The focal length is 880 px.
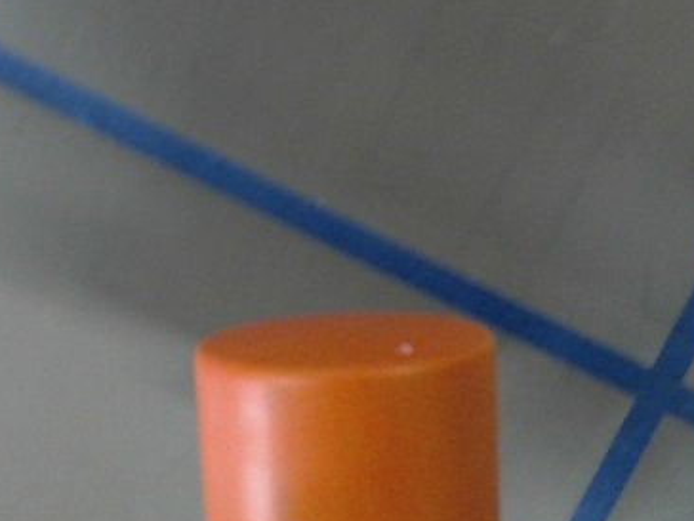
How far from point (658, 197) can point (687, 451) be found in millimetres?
78

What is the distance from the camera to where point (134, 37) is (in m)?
0.261

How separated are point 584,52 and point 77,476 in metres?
0.202

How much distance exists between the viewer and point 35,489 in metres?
0.276

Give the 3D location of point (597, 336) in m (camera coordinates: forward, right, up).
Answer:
(0.270, 0.075, -0.023)

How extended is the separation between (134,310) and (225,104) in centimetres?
6.9

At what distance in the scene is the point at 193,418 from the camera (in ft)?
0.899

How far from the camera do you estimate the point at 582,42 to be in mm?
261

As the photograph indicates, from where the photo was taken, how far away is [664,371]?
0.890 feet

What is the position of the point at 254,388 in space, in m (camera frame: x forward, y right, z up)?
(0.129, -0.014, -0.019)

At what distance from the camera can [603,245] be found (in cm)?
26.7

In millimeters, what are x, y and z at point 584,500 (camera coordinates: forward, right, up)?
(276, 73, -74)

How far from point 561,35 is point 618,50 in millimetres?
17

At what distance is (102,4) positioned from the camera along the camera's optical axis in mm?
260

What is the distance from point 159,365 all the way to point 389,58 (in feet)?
0.384

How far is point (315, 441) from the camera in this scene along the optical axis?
0.126m

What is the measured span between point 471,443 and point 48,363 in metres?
0.178

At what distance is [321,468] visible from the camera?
126mm
